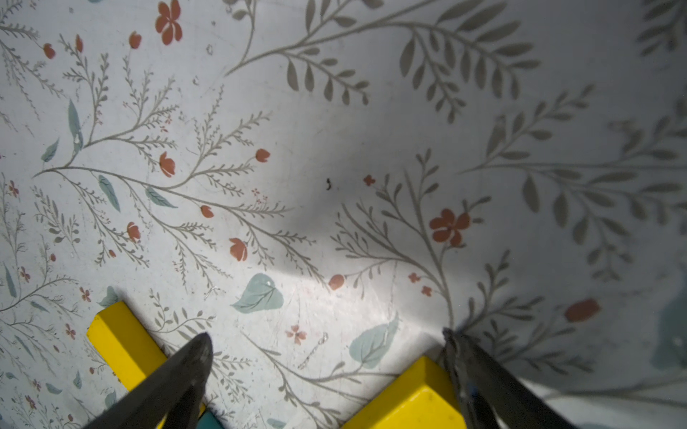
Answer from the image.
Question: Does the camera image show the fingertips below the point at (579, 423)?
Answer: No.

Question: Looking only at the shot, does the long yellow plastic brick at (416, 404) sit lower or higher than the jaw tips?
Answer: In the shot, the long yellow plastic brick at (416, 404) appears lower than the jaw tips.

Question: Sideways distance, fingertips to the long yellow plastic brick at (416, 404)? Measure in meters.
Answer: Roughly 0.03 meters to the right.

